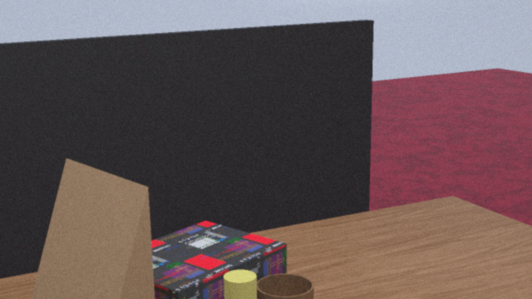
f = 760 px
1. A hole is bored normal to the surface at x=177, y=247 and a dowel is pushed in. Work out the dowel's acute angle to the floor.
90°
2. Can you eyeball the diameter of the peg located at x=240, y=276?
0.024 m
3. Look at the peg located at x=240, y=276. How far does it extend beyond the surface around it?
0.058 m
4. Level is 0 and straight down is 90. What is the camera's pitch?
14°
